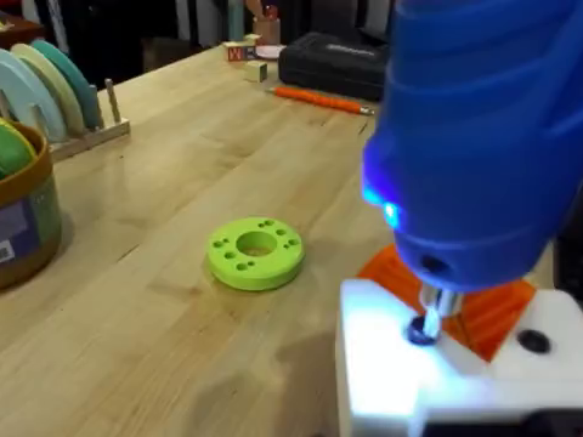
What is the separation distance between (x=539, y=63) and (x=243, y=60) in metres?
0.916

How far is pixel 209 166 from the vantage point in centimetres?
56.7

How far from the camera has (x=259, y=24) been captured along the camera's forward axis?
996 millimetres

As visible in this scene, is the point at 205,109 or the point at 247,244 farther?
the point at 205,109

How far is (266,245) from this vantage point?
426 mm

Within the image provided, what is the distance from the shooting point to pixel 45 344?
1.119 feet

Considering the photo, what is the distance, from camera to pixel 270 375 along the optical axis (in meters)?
0.322

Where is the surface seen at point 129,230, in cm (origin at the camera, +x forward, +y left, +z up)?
(45.5, 16.1, -1.2)

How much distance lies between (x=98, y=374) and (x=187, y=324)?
0.070 meters

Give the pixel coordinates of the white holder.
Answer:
(471,365)

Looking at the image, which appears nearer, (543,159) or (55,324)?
(543,159)

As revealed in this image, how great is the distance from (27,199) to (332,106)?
50.2 cm

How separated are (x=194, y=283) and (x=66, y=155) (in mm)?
291

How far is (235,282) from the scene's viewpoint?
0.385 meters

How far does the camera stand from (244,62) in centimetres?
91.9

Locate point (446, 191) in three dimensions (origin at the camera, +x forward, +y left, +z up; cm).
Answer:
(9.9, -3.5, 0.6)

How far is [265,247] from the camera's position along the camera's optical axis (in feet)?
1.400

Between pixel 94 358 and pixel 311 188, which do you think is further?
pixel 311 188
